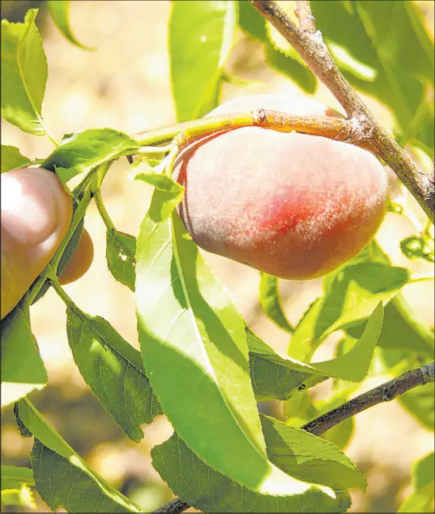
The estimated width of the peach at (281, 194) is 5.1 cm.
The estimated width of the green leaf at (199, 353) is 2.8 cm.
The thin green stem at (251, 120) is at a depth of 29.1 cm.
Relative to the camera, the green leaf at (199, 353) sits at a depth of 27.1 cm.
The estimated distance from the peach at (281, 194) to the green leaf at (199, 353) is 5.1 cm.
